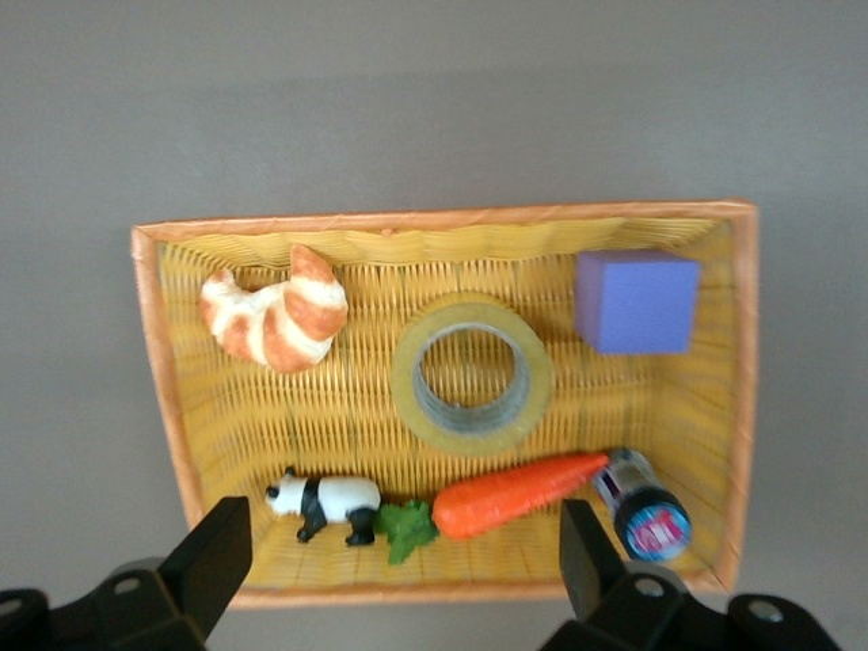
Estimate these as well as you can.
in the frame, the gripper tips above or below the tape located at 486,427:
below
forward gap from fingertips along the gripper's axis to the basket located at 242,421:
24.7cm
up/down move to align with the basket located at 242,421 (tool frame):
3.0cm down
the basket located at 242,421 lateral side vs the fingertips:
left
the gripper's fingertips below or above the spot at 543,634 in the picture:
above
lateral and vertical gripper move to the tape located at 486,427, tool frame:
4.5cm to the right and 2.7cm down
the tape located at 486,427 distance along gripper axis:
21.5cm
